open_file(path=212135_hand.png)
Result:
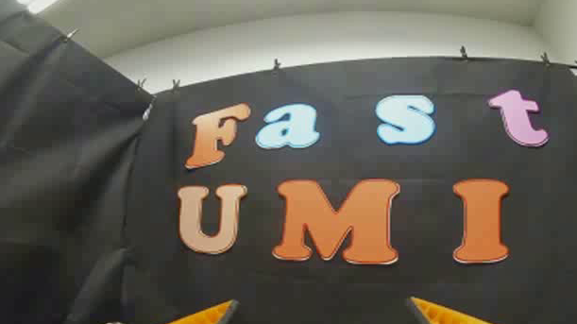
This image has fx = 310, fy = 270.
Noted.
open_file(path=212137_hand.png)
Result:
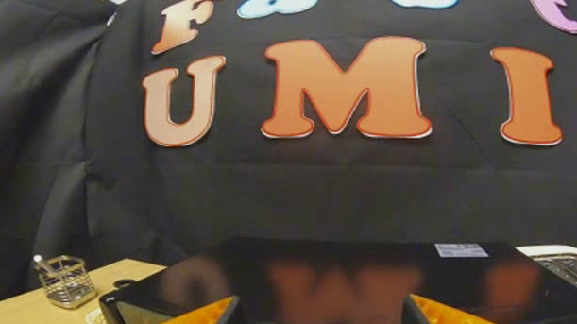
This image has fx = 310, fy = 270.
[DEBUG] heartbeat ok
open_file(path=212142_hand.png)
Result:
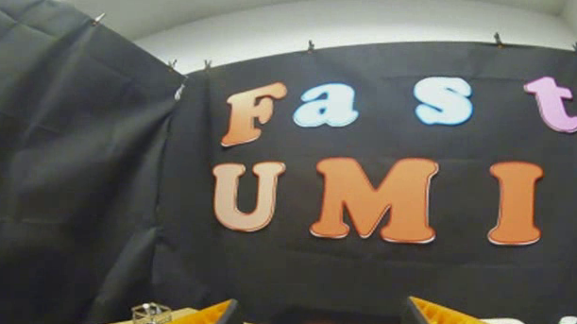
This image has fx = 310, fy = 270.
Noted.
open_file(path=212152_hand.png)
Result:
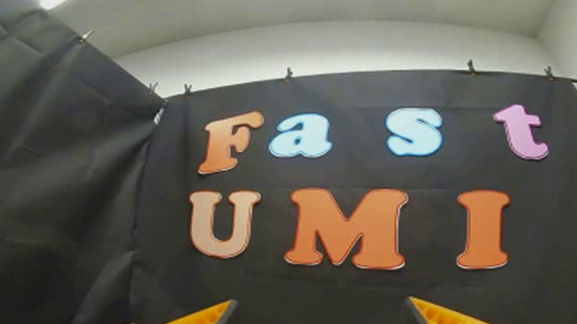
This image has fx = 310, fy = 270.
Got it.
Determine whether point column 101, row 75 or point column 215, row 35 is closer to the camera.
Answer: Point column 101, row 75.
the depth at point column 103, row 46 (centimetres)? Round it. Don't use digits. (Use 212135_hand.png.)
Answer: Two hundred forty-eight centimetres.
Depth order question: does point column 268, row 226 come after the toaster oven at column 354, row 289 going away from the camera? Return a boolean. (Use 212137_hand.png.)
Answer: True
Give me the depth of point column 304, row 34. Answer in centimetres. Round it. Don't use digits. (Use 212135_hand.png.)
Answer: Two hundred fifteen centimetres.
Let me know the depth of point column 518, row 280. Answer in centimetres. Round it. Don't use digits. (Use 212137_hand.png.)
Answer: Sixteen centimetres.
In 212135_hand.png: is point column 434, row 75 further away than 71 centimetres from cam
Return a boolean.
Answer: True
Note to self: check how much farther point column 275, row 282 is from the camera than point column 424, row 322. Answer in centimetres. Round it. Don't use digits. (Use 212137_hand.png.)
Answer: Ten centimetres.
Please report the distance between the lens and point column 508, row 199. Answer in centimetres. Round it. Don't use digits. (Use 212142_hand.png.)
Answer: Sixty-nine centimetres.
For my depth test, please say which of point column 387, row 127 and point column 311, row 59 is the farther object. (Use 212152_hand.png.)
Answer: Point column 311, row 59.
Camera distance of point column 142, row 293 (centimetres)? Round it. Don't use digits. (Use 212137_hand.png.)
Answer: Eighteen centimetres.
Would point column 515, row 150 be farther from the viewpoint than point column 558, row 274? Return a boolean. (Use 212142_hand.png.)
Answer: True
